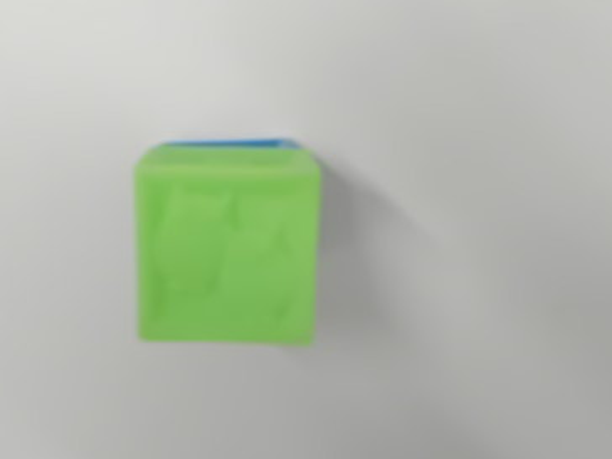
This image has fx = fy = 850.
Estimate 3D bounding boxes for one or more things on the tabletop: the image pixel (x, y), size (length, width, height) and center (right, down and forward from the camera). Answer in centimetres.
green cube: [227, 232], [5.5, 5.3, 10.4], [-2.7, -0.3, 30.2] cm

